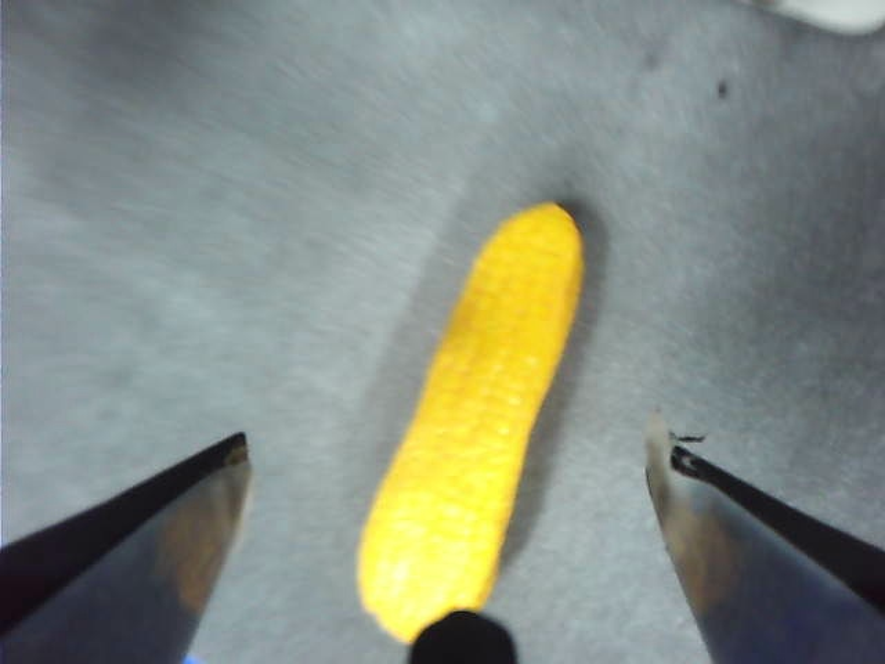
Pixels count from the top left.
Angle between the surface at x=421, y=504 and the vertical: 73°
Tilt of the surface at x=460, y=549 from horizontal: 15°
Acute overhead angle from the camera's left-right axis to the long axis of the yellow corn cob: 73°
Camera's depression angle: 82°
